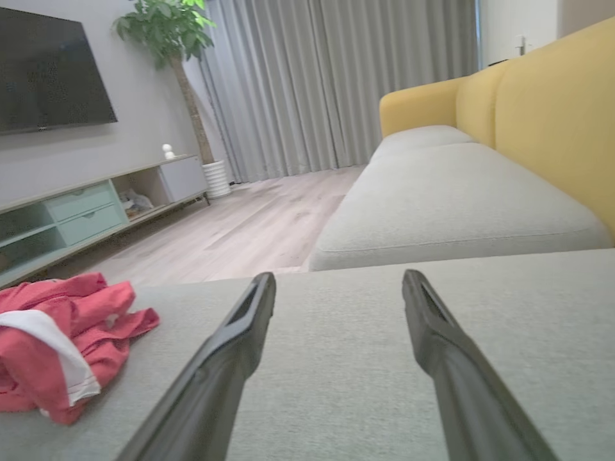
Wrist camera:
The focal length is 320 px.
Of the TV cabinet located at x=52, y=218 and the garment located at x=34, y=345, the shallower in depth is the garment.
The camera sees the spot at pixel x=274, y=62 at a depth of 3.62 meters.
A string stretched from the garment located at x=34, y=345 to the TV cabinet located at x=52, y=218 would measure 2.06 meters.
